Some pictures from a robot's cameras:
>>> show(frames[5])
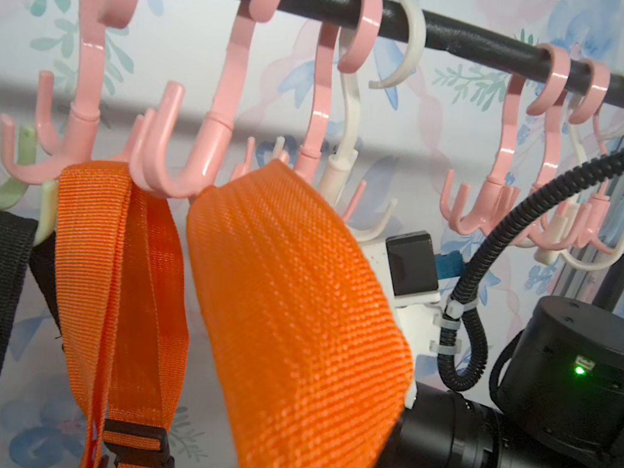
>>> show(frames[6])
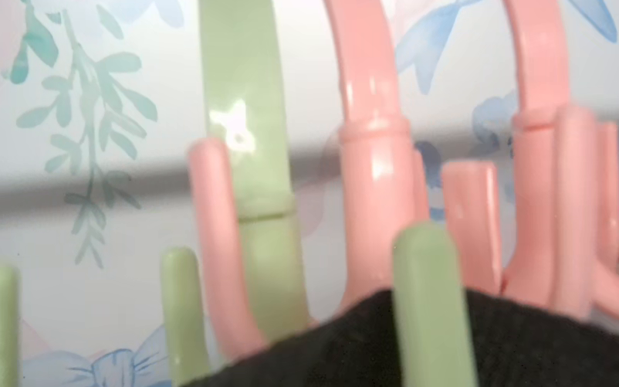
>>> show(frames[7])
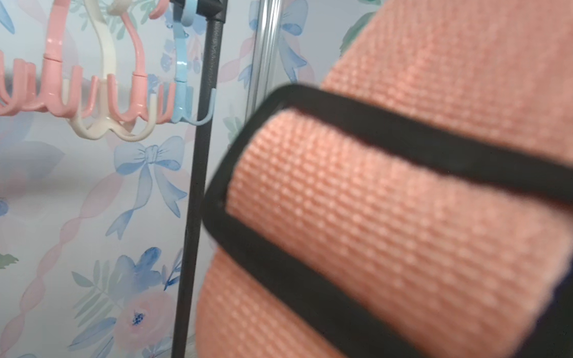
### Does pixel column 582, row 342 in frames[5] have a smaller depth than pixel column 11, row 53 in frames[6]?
Yes.

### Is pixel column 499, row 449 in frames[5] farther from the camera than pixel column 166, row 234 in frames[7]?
No.

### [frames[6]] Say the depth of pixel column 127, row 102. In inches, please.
12.4

